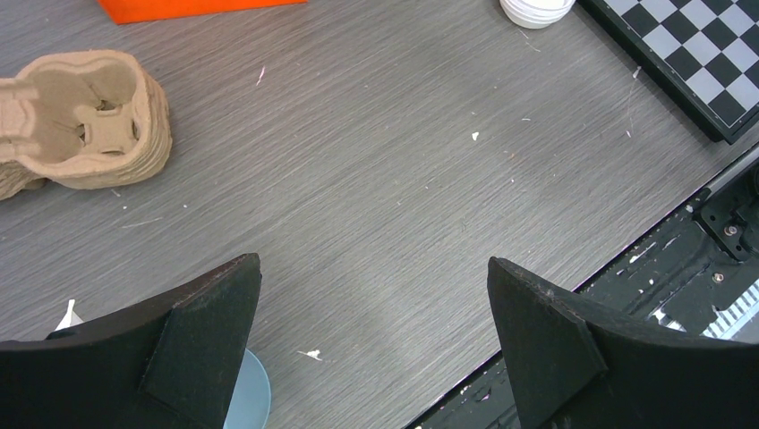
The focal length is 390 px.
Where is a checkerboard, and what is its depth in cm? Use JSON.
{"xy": [691, 37], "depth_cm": 46.0}
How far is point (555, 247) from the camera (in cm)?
40.3
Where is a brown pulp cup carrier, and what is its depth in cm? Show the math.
Pixel: (85, 138)
Endpoints: (72, 53), (88, 188)
Span in pixels = √((88 - 72)² + (188 - 53)²) = 136 px
True span ≈ 11.1 cm
Depth = focal length × true span / span in pixels = 390 × 11.1 / 136 = 31.8 cm
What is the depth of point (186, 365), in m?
0.092
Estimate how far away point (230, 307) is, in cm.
12.0
